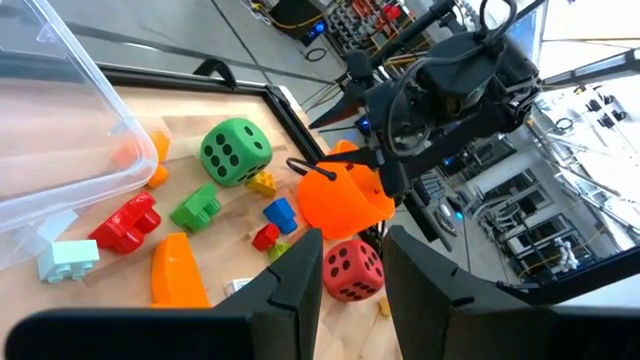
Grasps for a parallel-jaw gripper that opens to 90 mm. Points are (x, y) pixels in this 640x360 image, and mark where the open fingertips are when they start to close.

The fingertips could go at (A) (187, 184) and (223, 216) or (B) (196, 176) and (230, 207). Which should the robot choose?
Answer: A

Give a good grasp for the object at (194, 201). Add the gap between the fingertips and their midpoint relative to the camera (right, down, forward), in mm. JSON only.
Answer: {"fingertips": [[178, 195], [212, 228]], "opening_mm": 61, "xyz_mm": [-165, 38, 421]}

